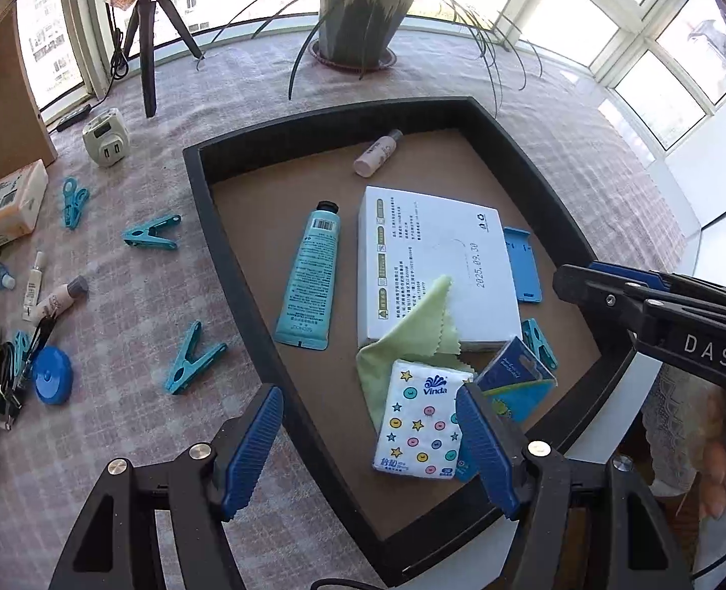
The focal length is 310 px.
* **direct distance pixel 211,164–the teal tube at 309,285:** 13.2 cm.
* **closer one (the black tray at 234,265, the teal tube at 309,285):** The black tray.
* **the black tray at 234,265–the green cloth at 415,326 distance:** 11.5 cm.
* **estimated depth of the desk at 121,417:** 16.1 cm.
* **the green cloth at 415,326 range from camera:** 18.6 cm.
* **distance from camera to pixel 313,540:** 16.1 cm.
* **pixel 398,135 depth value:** 27.6 cm.
